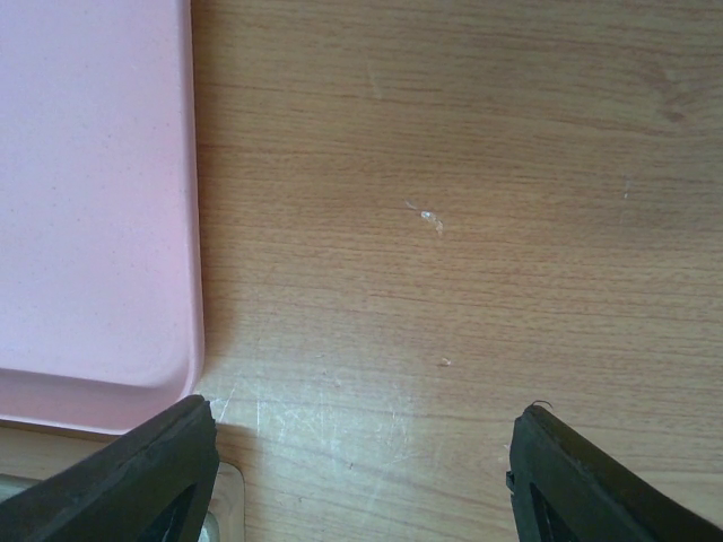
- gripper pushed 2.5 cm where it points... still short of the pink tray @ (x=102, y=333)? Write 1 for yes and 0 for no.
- 1
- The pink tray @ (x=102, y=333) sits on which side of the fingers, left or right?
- left
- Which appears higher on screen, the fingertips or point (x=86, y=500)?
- the fingertips
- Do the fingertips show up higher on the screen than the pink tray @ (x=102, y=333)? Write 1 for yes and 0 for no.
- 0
